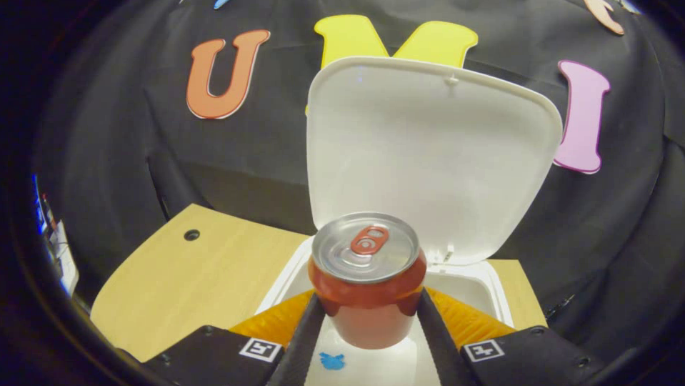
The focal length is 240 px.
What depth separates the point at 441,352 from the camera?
67 millimetres

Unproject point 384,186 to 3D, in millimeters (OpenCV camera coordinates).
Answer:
(34, -6, 181)

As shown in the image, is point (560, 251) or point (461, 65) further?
point (560, 251)

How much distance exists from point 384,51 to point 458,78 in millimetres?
357

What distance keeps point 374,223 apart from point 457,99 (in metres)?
0.103

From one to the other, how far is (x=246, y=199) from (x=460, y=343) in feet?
2.174

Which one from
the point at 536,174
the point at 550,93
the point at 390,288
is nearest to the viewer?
the point at 390,288

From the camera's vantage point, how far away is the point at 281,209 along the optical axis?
620mm

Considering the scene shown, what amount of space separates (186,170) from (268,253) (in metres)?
0.462

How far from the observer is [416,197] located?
0.582ft

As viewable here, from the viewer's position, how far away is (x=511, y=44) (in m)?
0.271

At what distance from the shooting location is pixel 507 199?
0.147m

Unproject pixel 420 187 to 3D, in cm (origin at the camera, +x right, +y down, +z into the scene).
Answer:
(6.0, -0.5, 17.1)

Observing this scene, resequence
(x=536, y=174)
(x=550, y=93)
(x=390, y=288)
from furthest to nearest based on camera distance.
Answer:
(x=550, y=93), (x=536, y=174), (x=390, y=288)

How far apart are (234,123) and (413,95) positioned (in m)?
0.545

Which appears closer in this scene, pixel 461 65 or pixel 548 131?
pixel 548 131

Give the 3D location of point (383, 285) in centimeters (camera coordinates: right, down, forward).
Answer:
(1.7, 4.8, 9.5)

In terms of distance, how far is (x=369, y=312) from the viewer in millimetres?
97

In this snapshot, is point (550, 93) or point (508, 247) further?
point (508, 247)

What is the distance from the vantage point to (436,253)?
8.12 inches

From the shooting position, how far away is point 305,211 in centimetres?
60.3

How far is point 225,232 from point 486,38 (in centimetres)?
87.5

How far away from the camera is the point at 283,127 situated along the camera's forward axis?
51.0cm
